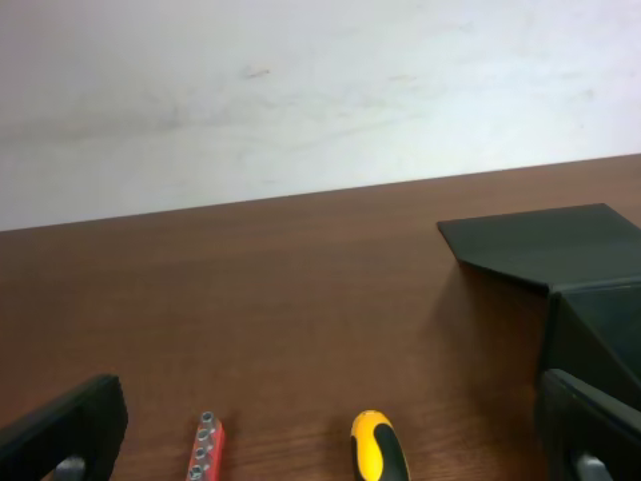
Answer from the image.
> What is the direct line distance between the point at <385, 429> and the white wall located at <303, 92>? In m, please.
0.449m
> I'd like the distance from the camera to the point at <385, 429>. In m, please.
0.249m
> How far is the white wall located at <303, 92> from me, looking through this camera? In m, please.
0.573m
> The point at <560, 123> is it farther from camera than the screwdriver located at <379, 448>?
yes
